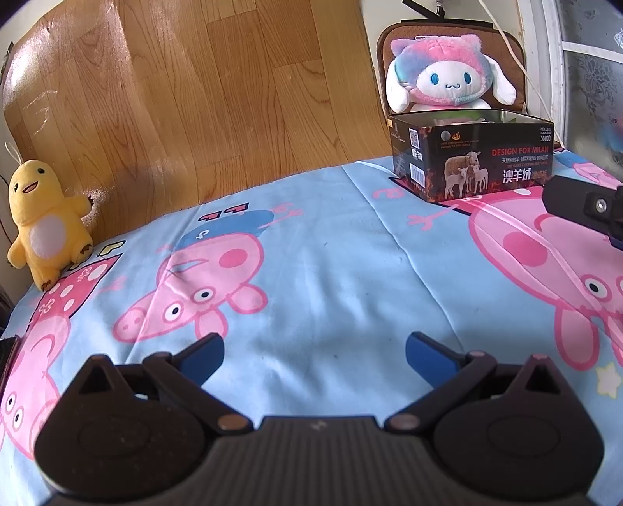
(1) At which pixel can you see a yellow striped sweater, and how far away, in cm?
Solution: can't see any yellow striped sweater
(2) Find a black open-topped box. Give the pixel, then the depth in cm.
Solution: (473,160), 25.4 cm
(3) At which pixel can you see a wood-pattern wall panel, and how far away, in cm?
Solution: (195,90), 38.6 cm
